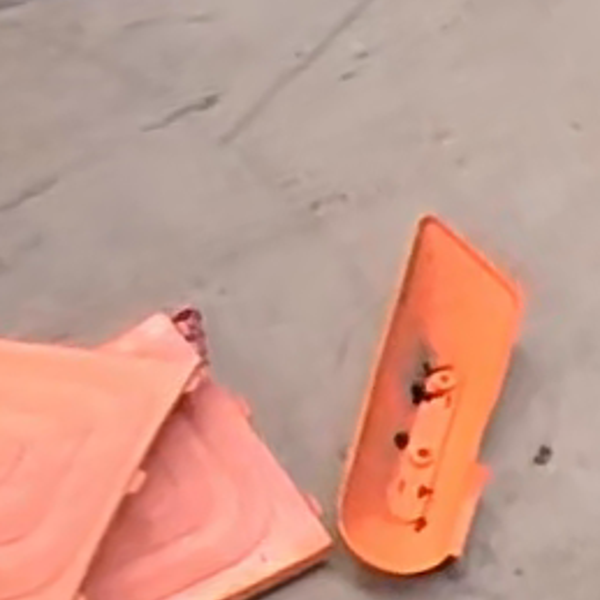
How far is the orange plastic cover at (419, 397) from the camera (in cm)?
115.1
